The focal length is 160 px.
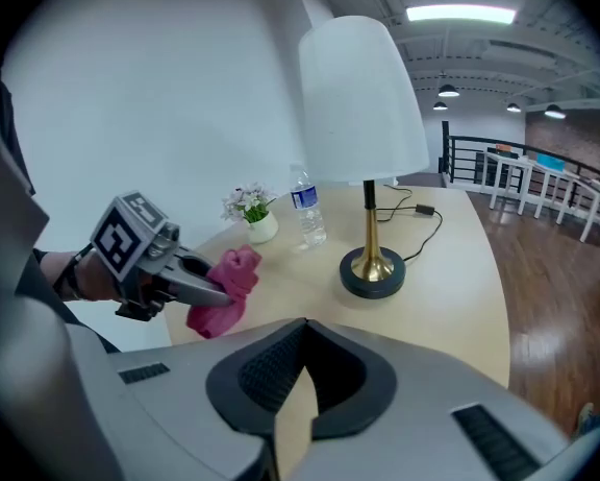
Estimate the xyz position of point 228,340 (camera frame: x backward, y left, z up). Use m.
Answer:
(-0.072, 0.039, -0.053)

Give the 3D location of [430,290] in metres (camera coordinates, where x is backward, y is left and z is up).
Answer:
(-0.222, -0.233, -0.090)

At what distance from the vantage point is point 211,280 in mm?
194

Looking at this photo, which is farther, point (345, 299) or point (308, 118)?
point (345, 299)

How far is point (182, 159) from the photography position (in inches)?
22.44

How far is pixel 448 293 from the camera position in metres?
0.202

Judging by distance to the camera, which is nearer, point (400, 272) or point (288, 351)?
point (288, 351)

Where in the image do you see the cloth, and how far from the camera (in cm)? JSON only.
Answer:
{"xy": [238, 269], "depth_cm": 19.0}

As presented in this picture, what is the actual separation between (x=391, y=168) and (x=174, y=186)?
0.796 m

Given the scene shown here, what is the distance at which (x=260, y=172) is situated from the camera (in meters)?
0.891

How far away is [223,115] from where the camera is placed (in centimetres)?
64.6

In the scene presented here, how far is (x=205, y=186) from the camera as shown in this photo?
0.675 metres

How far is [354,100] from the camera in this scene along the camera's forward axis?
109 millimetres

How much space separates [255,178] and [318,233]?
2.099 feet

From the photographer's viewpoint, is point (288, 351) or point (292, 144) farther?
point (292, 144)

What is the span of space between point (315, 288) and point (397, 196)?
0.547 m

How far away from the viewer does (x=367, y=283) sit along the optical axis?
0.854 ft

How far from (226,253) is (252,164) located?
80.1 cm
